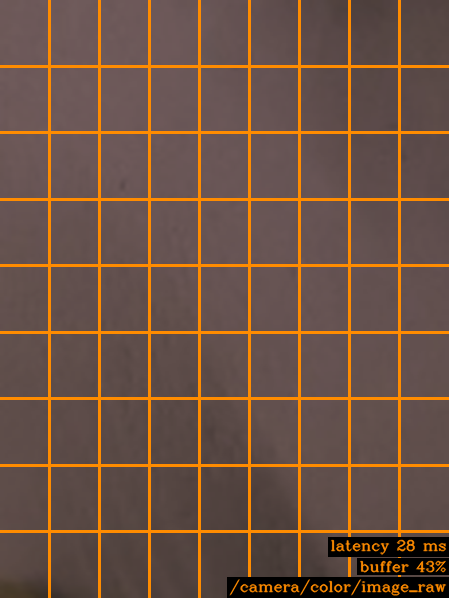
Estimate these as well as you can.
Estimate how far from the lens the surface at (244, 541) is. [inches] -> Along the camera's viewing axis, the surface at (244, 541) is 3.9 in out.
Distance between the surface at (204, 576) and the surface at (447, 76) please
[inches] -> The Euclidean distance from the surface at (204, 576) to the surface at (447, 76) measures 2.5 in.
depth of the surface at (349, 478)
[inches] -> The surface at (349, 478) appears at a camera distance of 3.8 in.
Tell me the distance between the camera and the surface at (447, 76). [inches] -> The distance from the camera to the surface at (447, 76) comes out to 3.7 in.
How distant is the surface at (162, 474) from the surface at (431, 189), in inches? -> The surface at (162, 474) lies at a distance from the surface at (431, 189) of about 1.8 in.
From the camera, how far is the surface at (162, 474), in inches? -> The estimated depth of the surface at (162, 474) from the camera is 4.1 in.
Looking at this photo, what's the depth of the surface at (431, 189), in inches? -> The surface at (431, 189) lies at roughly 3.7 in from the camera.
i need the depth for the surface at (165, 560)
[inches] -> Measured from the camera, the surface at (165, 560) is 4.1 in away.
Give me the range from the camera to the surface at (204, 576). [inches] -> In camera coordinates, the surface at (204, 576) has a depth of 4.0 in.
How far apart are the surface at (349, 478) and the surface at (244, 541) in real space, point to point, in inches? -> Measured in 3D, the distance from the surface at (349, 478) to the surface at (244, 541) is 0.6 in.
